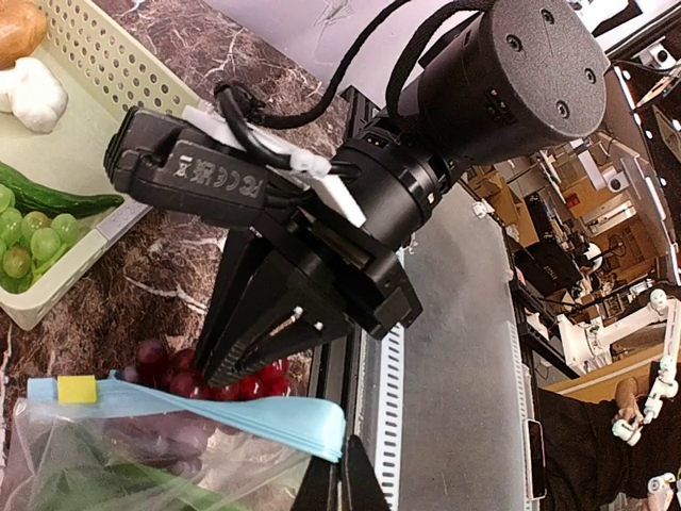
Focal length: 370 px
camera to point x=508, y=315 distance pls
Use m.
Somewhere near 0.687 m.

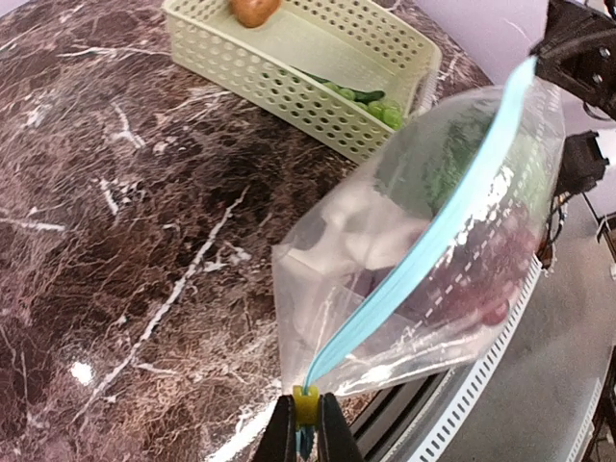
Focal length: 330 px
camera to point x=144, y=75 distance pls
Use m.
Somewhere near 0.317 m.

